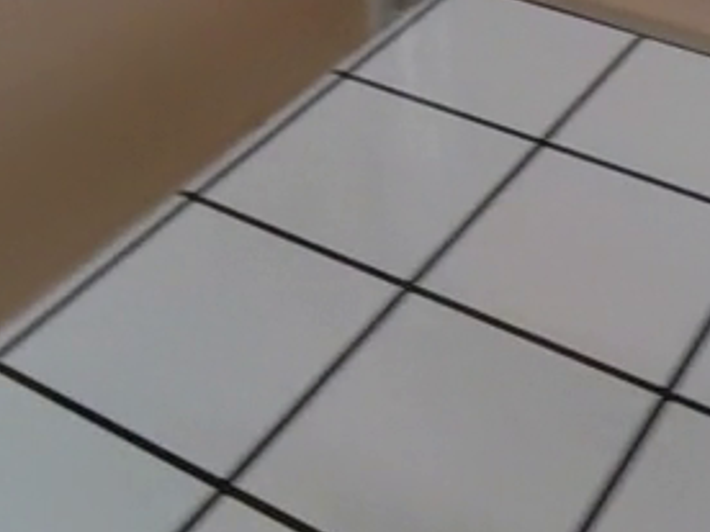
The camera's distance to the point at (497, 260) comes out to 37.2 cm.
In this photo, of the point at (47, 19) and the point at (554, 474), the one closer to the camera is the point at (554, 474).
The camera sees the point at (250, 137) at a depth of 44.4 cm.
